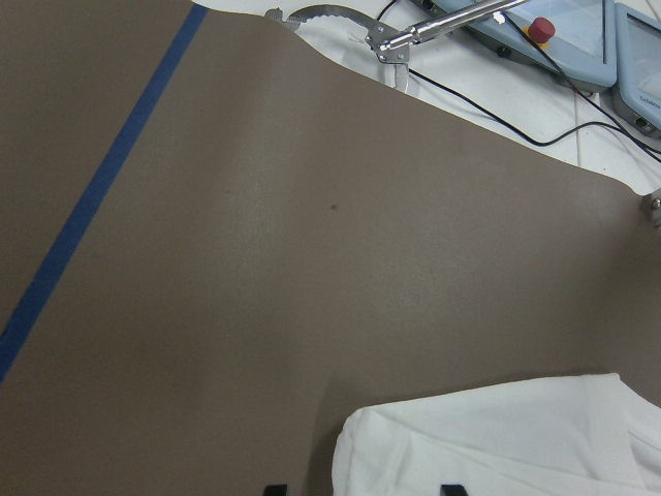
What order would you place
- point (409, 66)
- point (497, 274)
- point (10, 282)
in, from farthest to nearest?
point (409, 66), point (497, 274), point (10, 282)

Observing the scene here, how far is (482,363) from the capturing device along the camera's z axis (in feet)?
0.900

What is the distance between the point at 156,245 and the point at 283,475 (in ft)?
0.412

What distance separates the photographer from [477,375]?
0.269 metres

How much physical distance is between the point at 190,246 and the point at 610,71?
1.923 ft

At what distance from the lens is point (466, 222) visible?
12.41 inches

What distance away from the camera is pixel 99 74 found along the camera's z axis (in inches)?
10.71

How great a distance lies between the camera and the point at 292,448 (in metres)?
0.221

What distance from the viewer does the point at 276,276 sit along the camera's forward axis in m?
0.255

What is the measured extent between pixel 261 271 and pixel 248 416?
7.3cm

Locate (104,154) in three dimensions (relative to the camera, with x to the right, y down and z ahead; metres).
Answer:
(-0.119, -0.051, 0.253)

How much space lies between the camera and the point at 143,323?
0.733 ft

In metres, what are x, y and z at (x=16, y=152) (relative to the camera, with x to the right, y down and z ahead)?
(-0.157, -0.049, 0.238)

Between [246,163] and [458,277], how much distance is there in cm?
14.4

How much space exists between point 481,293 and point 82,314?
21.9 centimetres

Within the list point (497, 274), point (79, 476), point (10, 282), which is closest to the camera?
point (79, 476)

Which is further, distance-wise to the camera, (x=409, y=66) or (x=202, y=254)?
(x=409, y=66)

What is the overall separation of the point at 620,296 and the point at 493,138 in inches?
5.60

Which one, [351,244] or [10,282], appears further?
[351,244]

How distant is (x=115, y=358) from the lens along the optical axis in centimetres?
21.3

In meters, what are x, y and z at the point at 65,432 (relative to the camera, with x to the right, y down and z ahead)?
(-0.109, 0.074, 0.196)

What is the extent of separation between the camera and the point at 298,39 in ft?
1.106
